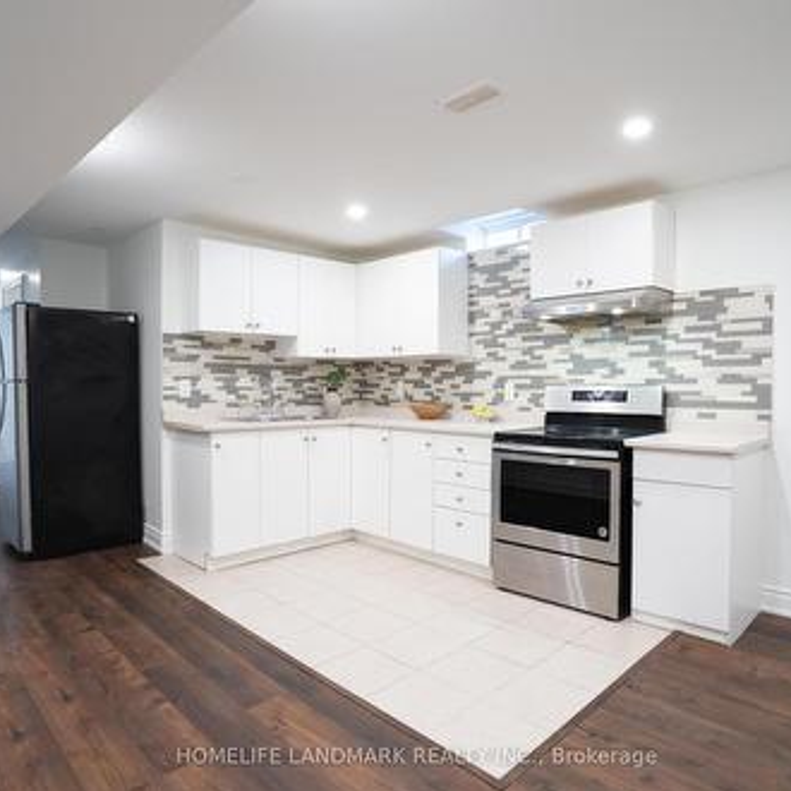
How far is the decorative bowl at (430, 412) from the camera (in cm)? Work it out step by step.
Endpoints: (409, 407), (451, 407)
True size ≈ 32.2 cm
Size in the image = 451 − 409 = 42 px
Focal length ≈ 560 px
Depth = focal length × true size ÷ size in the image = 560 × 32.2 ÷ 42 = 429.3 cm
